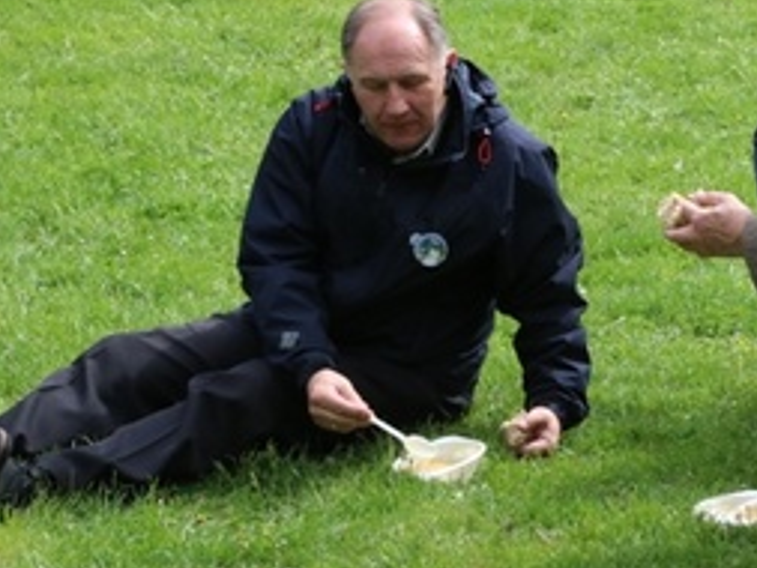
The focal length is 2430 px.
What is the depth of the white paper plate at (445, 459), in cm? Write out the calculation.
Edges: (396, 459), (484, 459)
True size ≈ 21.8 cm
Apparent size = 484 − 396 = 88 px
Distance = focal length × true size / apparent size = 2430 × 21.8 / 88 = 602.0 cm
